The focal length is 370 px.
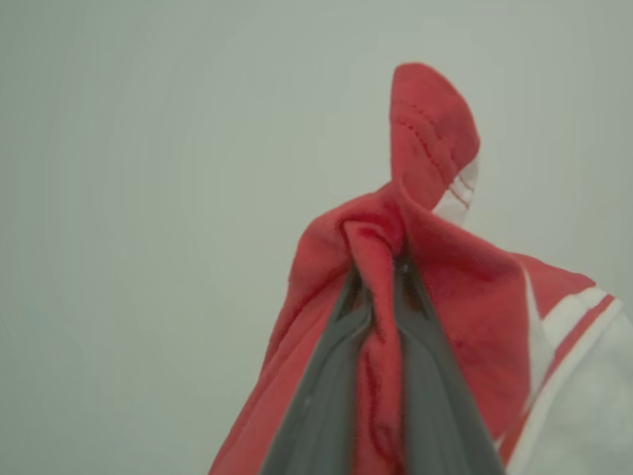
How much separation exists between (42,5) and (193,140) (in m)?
0.21

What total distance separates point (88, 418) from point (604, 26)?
2.676 ft

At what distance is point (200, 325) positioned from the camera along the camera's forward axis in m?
0.43

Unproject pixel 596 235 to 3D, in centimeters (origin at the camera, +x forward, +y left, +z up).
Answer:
(47.7, -40.9, 0.5)

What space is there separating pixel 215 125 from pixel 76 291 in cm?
23.3

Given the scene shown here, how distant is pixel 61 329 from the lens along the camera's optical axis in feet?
1.38

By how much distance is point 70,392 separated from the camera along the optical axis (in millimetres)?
419

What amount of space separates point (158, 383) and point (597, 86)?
0.68m

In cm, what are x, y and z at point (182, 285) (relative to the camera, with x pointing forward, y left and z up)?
(42.5, 14.6, -5.3)

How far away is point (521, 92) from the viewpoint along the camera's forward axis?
18.42 inches

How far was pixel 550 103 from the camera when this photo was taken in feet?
1.53

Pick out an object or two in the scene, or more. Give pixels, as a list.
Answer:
- red-and-white garment (486, 307)

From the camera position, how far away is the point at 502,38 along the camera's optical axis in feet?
1.52

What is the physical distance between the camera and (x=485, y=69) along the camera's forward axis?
18.53 inches

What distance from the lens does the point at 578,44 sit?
0.46 metres
